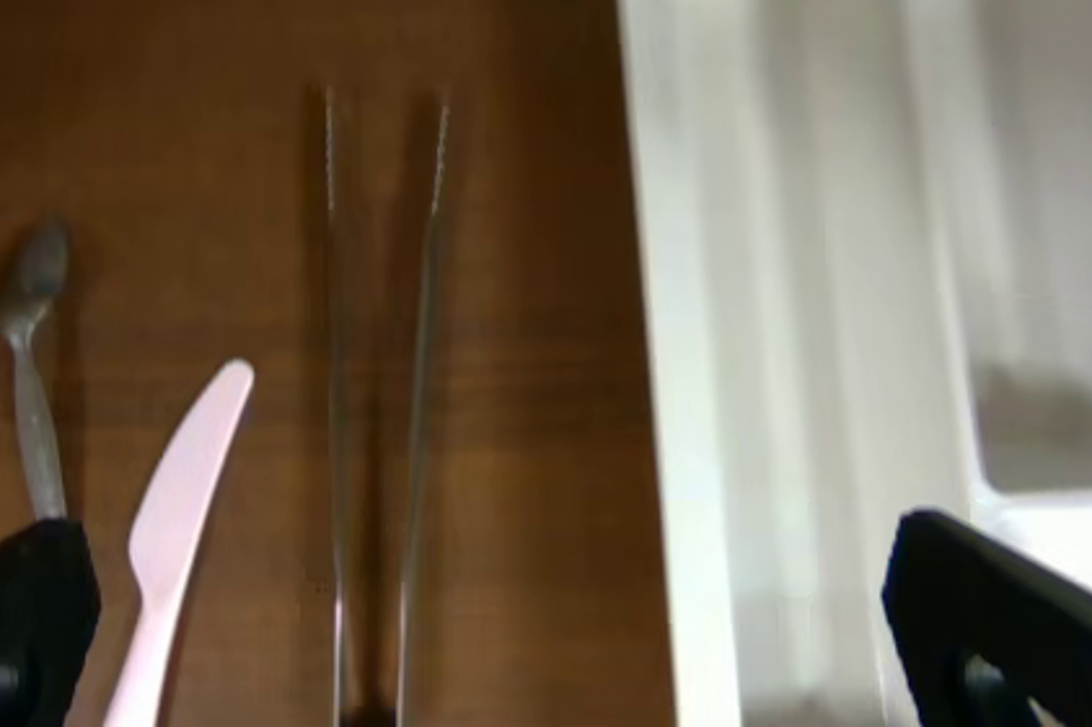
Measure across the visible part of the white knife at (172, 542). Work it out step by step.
True size ≈ 2.2 cm
Opposite edges: (134, 532), (196, 549)
Size in the image = √((196 - 134)² + (549 - 532)²) = 64 px
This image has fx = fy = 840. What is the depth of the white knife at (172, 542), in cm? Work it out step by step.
Distance = focal length × true size / size in the image = 840 × 2.2 / 64 = 28.9 cm
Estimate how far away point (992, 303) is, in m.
0.300
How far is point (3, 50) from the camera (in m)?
0.306
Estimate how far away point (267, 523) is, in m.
0.280
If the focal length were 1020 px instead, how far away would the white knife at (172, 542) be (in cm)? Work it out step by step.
Distance = focal length × true size / size in the image = 1020 × 2.2 / 64 = 35.1 cm
